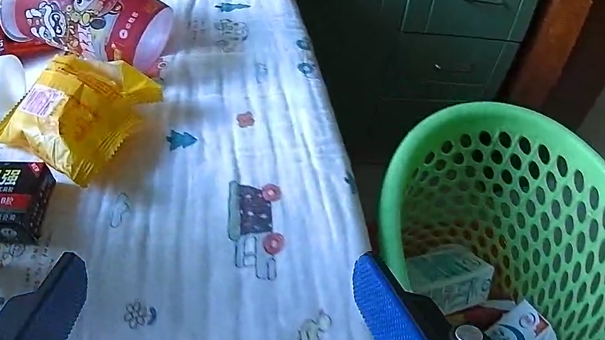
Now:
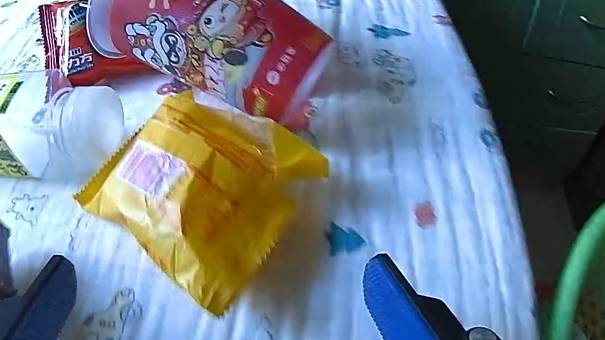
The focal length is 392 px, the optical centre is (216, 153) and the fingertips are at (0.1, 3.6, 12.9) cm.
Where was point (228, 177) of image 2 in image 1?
[91, 99]
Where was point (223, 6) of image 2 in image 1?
out of view
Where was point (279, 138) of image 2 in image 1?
[127, 73]
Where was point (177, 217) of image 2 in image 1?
[57, 124]
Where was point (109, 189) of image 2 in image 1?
[14, 120]
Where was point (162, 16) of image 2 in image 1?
[49, 2]
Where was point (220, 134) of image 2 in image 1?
[88, 74]
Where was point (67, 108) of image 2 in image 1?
out of view
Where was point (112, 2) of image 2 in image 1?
out of view
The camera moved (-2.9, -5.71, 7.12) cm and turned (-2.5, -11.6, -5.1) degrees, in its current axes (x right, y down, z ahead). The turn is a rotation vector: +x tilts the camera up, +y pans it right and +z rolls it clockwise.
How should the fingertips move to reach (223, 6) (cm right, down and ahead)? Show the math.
Same point in image 1: out of view, so can't triangulate
Estimated depth ≈ 17.5 cm
Right of the camera ≈ 0.3 cm
Down from the camera ≈ -6.9 cm
Offset = (right, down, depth) - fingertips = (0.3, -6.9, 17.5) - (0.1, 3.6, 12.9) = (0.2, -10.5, 4.6) cm
If I closed now, would that point be between the fingertips? no
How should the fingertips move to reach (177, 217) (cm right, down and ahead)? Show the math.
Same point in image 1: (57, 124)
Lens distortion: small
Without the rotation = (57, 124) rotated by (2.5, 11.6, 5.1) degrees = (147, 99)
Shift in y = 99 - 217 = -118 px
Pixels from centre = 99 - 153 = -54 px
Depth = (focal length * move down - pixels from centre * move ahead) / shift = (392 * (-5.71) - (-54) * 7.12) / (-118) = (-2238.32 - (-384.48)) / (-118) = -1853.84 / (-118) = 15.7 cm
Right of the camera = (x - centre x) * depth / focal length = (177 - 216) * 15.7 / 392 = -1.6 cm
Down from the camera = (y - centre y) * depth / focal length = (217 - 153) * 15.7 / 392 = 2.6 cm
Offset = (right, down, depth) - fingertips = (-1.6, 2.6, 15.7) - (0.1, 3.6, 12.9) = (-1.7, -1.0, 2.8) cm
If I closed now, would that point be between the fingertips? no
